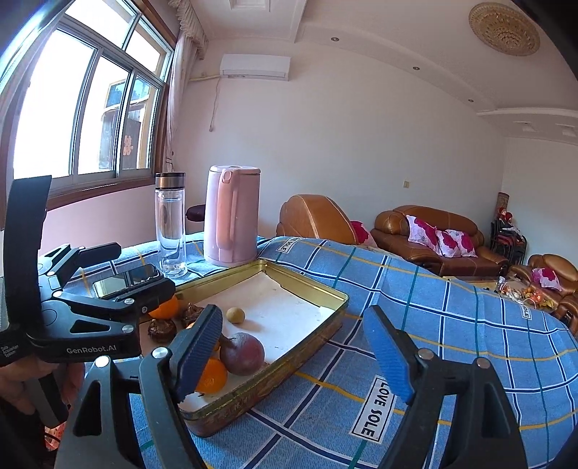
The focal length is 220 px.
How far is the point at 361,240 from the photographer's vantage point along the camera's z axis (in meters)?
1.967

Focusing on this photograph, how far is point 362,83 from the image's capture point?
6.939 ft

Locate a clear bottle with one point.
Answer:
[170, 223]

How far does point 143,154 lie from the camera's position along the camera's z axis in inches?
66.81

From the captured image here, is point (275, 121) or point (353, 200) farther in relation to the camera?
point (353, 200)

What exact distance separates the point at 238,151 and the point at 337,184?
1.234m

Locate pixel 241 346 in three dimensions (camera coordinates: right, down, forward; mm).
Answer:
(-52, 101, 209)

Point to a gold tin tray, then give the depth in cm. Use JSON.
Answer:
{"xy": [307, 285], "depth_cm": 38.4}

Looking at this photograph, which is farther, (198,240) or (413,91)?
(413,91)

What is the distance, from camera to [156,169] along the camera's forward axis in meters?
1.849

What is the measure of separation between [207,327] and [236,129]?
8.523ft

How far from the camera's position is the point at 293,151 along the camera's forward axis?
7.773 ft

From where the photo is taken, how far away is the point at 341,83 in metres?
2.109

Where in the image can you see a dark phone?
(126, 279)

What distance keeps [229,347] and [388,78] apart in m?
3.316

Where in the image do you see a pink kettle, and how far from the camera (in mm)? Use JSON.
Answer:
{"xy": [231, 216], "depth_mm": 427}

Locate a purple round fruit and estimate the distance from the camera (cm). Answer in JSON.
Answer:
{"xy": [242, 353], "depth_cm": 20.4}

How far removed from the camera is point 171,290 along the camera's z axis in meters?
0.152

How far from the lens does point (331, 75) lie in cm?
206.3

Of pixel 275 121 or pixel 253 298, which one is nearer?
pixel 253 298

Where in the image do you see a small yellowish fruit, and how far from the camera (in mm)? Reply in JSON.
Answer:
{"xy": [235, 314], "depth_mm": 301}

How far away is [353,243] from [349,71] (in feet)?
7.616

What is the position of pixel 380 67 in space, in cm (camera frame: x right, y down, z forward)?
(117.8, -240.9, 203.0)
